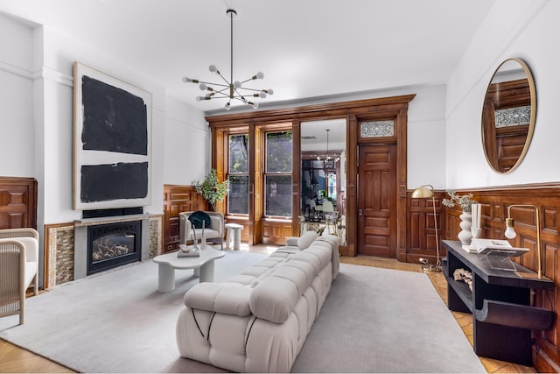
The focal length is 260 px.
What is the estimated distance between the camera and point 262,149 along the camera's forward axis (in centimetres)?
622

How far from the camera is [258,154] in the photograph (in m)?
6.13

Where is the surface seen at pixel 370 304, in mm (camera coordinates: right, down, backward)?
(1025, 1327, -2918)

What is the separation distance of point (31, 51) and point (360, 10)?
4122 mm

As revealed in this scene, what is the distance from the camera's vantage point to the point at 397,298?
3105mm

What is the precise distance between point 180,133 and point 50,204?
2.88 meters

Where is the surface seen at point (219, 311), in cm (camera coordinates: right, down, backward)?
(-43, 87, -180)

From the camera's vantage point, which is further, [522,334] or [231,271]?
[231,271]

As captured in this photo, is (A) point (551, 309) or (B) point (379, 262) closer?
(A) point (551, 309)

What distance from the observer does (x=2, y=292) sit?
2.33 metres

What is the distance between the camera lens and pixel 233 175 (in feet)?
21.3

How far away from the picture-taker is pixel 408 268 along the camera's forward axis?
4.39m

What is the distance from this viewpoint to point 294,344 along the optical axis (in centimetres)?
181

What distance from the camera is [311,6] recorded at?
275 centimetres

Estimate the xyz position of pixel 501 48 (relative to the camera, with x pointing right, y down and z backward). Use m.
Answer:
(2.13, -1.33, -2.48)

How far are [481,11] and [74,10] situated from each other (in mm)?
4524

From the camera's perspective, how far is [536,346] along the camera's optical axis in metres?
1.89

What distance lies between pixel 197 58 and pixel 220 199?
3.20 m

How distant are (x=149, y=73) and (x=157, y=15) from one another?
182 centimetres

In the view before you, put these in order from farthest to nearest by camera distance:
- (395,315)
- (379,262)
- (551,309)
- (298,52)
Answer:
(379,262) > (298,52) > (395,315) > (551,309)

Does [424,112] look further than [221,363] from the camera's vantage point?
Yes

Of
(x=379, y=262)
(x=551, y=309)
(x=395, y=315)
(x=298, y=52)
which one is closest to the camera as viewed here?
(x=551, y=309)

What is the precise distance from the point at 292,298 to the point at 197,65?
3895 millimetres
